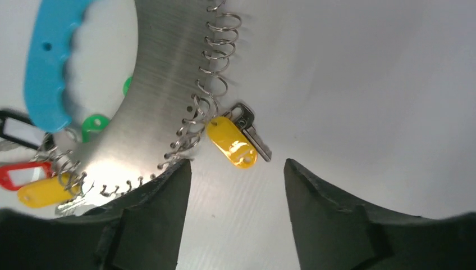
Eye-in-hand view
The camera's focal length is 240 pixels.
1. Do you know how wide the yellow key seen at 227,137 is? Roughly is fine.
Around 2 cm, I'd say.
2. The yellow key seen at 227,137 — real length? Roughly is fine.
It comes to about 5 cm.
3. What distance is the red tag seen at 22,174 from the camera at? Roughly is fine.
19 cm from the camera.
4. Using depth, how far is the yellow key seen at 227,137 from the red tag seen at 22,174? Roughly is fine.
It comes to 17 cm.
